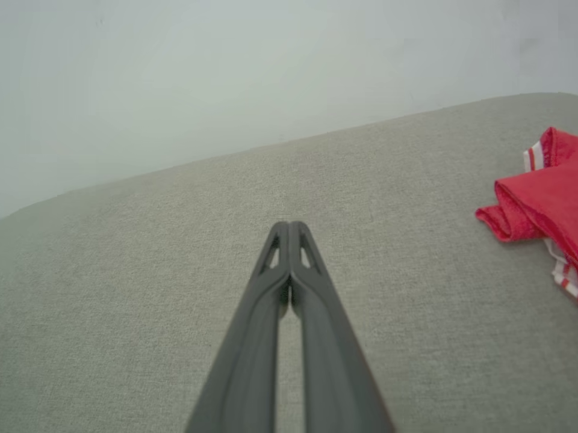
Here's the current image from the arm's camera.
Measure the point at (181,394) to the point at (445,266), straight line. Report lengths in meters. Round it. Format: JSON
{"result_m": 0.21}
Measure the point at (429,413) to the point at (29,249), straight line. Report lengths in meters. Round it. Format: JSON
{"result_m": 0.53}
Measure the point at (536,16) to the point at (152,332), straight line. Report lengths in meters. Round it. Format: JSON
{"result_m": 0.73}
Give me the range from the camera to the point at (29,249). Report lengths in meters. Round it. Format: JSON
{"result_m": 0.41}
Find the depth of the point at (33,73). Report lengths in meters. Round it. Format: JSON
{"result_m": 0.61}
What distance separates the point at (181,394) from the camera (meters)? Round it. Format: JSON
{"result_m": 0.20}
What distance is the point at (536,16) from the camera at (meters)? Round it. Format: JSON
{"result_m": 0.47}
